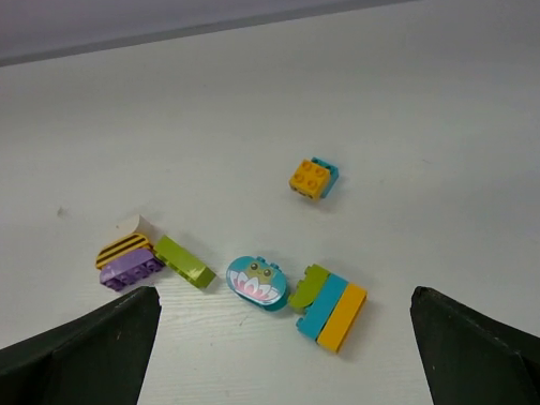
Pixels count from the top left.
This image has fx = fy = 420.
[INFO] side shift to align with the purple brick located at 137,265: left: 0.151 metres
